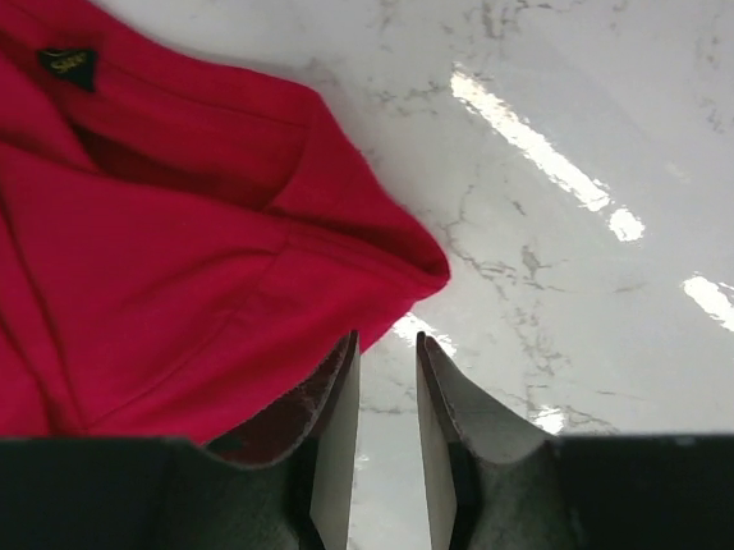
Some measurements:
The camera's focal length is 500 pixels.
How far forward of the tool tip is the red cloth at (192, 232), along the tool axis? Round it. 5 cm.
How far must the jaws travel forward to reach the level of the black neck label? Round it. 7 cm.
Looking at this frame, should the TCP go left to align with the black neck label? Yes.
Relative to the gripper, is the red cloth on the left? Yes.
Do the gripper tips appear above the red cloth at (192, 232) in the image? No.
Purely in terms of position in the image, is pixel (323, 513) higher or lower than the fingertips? Lower.
